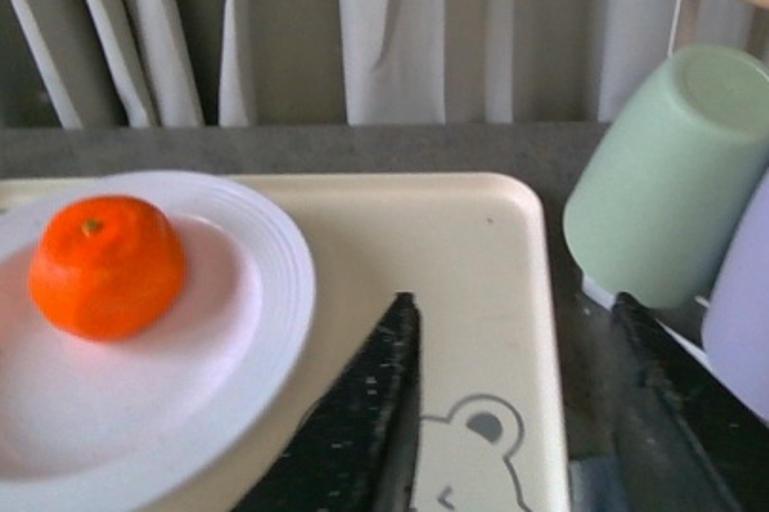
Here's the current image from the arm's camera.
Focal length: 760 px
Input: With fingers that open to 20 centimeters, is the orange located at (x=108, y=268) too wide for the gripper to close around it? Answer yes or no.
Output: no
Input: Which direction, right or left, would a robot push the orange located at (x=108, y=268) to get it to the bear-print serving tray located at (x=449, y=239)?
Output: right
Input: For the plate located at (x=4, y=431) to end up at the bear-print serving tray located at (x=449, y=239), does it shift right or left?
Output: right
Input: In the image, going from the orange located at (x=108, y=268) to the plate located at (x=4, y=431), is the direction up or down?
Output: down
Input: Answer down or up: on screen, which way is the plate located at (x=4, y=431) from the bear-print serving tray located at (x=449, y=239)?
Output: down
